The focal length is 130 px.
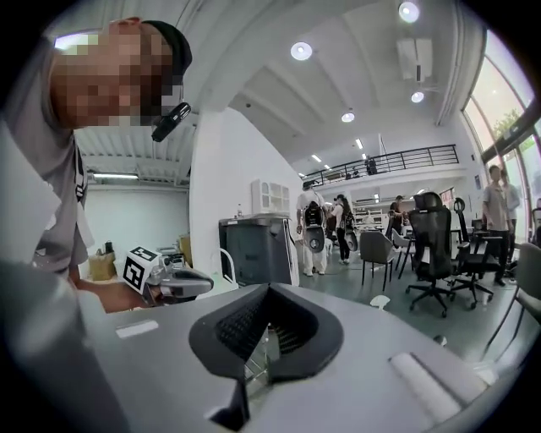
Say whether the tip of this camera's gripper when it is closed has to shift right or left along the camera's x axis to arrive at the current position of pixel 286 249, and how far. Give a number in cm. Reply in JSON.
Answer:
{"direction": "right", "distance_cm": 16.6}

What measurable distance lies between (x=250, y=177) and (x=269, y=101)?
4351mm

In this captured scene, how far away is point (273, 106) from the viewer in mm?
4430

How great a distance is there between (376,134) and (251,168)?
6.58 meters

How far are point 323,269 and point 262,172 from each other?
2450 mm

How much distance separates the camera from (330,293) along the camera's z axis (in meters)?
1.52

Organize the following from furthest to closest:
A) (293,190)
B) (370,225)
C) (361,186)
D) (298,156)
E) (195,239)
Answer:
(298,156), (370,225), (361,186), (293,190), (195,239)

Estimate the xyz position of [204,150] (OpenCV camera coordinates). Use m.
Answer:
(-0.661, -0.703, 1.093)

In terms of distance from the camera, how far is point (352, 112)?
337.4cm

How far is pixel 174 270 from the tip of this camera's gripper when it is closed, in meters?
0.27

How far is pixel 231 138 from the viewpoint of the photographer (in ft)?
7.44

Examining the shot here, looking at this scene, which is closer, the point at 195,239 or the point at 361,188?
the point at 195,239

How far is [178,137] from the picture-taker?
1.76 meters

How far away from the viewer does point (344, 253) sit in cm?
264.0

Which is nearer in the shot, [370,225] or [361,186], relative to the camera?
[361,186]

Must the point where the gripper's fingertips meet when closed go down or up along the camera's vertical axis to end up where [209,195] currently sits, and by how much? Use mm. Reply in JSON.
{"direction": "up", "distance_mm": 290}

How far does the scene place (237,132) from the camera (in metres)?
2.41

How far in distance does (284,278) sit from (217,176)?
120.1cm

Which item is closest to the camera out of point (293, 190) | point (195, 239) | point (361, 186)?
point (195, 239)

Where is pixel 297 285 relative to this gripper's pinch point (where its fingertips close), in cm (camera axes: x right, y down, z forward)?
(31.5, 67.5, 122.1)

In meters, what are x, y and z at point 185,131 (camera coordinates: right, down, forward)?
(-1.424, -1.495, 1.645)

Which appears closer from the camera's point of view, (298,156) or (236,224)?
(236,224)

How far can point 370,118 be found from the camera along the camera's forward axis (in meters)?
4.00

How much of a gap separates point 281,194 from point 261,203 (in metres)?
0.66

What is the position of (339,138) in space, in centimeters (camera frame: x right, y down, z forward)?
(343.6, -411.5, 526.7)

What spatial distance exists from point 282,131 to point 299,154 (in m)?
1.63

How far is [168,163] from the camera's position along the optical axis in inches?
88.89
